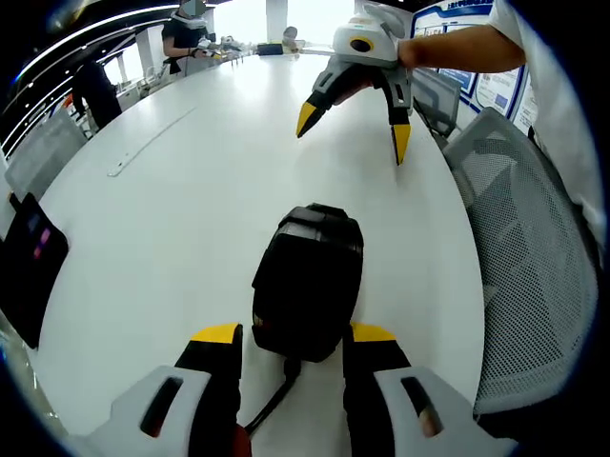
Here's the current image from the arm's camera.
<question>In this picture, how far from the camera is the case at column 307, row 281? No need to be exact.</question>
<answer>3 in.</answer>
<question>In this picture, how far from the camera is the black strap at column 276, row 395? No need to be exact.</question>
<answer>4 in.</answer>
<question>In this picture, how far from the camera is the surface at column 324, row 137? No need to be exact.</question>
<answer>12 in.</answer>
